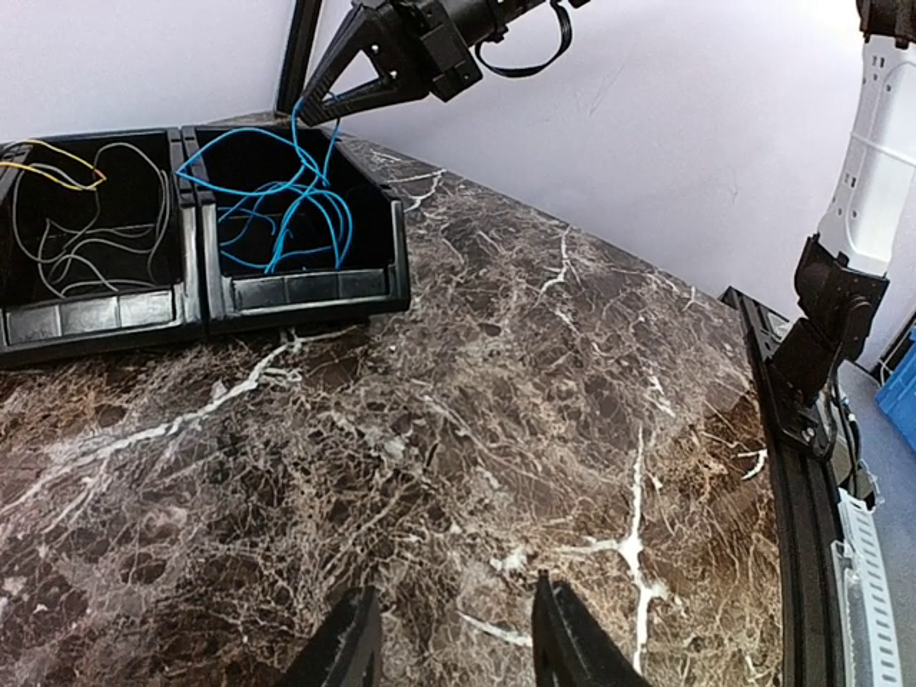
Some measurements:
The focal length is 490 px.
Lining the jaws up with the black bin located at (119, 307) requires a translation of 16 cm to the left and 2 cm up.
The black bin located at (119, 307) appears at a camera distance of 20 cm.
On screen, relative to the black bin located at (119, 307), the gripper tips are lower.
